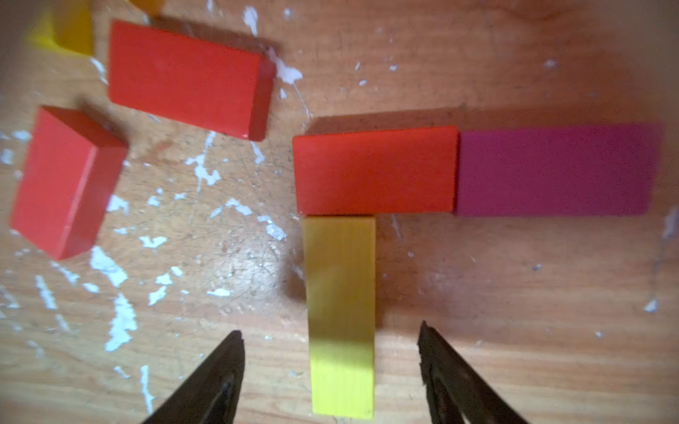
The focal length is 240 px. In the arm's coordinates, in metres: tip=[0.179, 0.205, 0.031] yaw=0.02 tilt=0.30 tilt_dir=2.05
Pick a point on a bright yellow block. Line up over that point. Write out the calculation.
Bright yellow block: pixel (338, 239)
Where the gripper would land: (336, 330)
Offset right in the picture ≈ 0.001 m
Offset up in the picture ≈ 0.039 m
Picture right, in the arm's axes = (cos(yaw), sin(yaw)) = (cos(0.02), sin(0.02)) = (1.000, 0.020)
Picture up, in the arm's axes = (-sin(yaw), cos(yaw)) = (-0.020, 1.000)
Move = offset right × picture right + offset up × picture up = 0.001 × (1.000, 0.020) + 0.039 × (-0.020, 1.000) = (0.000, 0.039) m
Goal = tip + move = (0.179, 0.205) + (0.000, 0.039) = (0.179, 0.244) m
Length of the move = √(0.000² + 0.039²) = 0.039 m
Lined up already (within 0.02 m)? 0.039 ≥ 0.02, so no
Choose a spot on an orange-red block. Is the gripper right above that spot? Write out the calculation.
Orange-red block: pixel (376, 171)
Where the gripper would land: (336, 330)
Offset right in the picture ≈ 0.014 m
Offset up in the picture ≈ 0.064 m
Picture right, in the arm's axes = (cos(yaw), sin(yaw)) = (cos(0.02), sin(0.02)) = (1.000, 0.020)
Picture up, in the arm's axes = (-sin(yaw), cos(yaw)) = (-0.020, 1.000)
Move = offset right × picture right + offset up × picture up = 0.014 × (1.000, 0.020) + 0.064 × (-0.020, 1.000) = (0.013, 0.064) m
Goal = tip + move = (0.179, 0.205) + (0.013, 0.064) = (0.192, 0.269) m
Length of the move = √(0.013² + 0.064²) = 0.065 m
Lined up (within 0.02 m)? 0.065 ≥ 0.02, so no
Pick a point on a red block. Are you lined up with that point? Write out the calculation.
Red block: pixel (76, 153)
Where the gripper would land: (336, 330)
Offset right in the picture ≈ -0.110 m
Offset up in the picture ≈ 0.069 m
Picture right, in the arm's axes = (cos(yaw), sin(yaw)) = (cos(0.02), sin(0.02)) = (1.000, 0.020)
Picture up, in the arm's axes = (-sin(yaw), cos(yaw)) = (-0.020, 1.000)
Move = offset right × picture right + offset up × picture up = -0.110 × (1.000, 0.020) + 0.069 × (-0.020, 1.000) = (-0.111, 0.067) m
Goal = tip + move = (0.179, 0.205) + (-0.111, 0.067) = (0.068, 0.272) m
Length of the move = √((-0.111)² + 0.067²) = 0.130 m
Lined up (within 0.02 m)? 0.130 ≥ 0.02, so no
